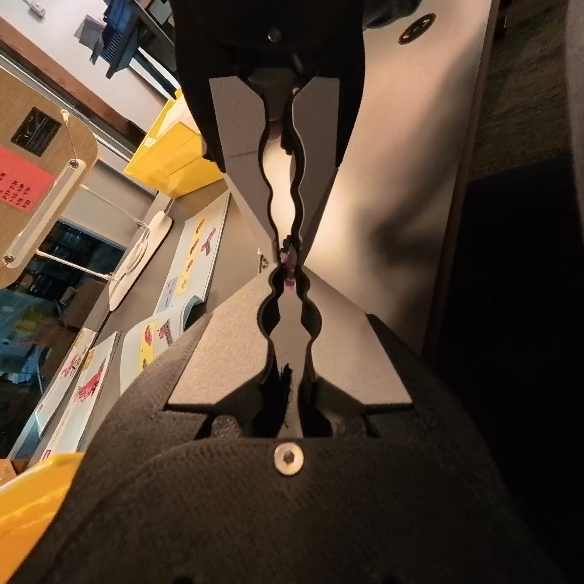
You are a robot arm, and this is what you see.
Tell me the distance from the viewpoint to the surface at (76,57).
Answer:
Close to 348.6 centimeters.
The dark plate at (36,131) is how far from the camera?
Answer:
The camera is 41.2 centimeters from the dark plate at (36,131).
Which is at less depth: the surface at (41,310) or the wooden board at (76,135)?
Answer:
The wooden board at (76,135) is the nearer one.
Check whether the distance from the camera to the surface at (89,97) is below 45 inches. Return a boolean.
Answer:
false
